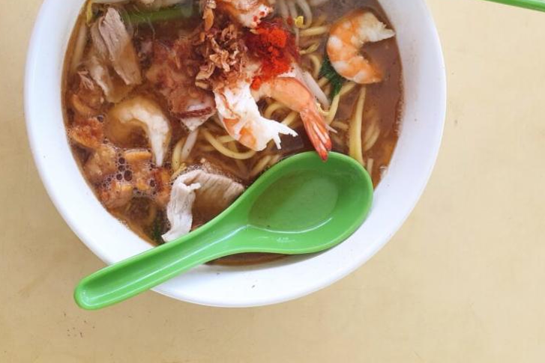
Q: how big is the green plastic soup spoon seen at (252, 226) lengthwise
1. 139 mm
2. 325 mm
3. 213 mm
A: 1.
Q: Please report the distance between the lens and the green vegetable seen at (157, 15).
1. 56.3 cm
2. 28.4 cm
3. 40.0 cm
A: 3.
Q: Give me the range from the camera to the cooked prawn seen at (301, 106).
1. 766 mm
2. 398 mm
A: 2.
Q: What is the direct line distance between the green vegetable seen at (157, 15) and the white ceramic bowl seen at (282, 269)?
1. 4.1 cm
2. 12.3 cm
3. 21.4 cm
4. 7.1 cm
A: 2.
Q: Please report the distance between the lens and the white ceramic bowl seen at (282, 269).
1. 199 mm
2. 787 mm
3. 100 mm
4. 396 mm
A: 4.
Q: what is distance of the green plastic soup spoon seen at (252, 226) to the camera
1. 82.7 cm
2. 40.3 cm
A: 2.
